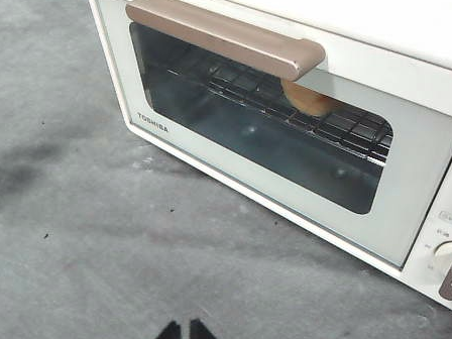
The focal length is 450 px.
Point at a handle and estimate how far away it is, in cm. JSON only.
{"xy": [286, 57], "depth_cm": 24.8}
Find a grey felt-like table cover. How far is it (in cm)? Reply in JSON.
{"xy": [31, 240], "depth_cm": 44.1}
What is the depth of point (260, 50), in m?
0.256
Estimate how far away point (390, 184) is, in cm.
28.6
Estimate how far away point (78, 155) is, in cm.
50.8
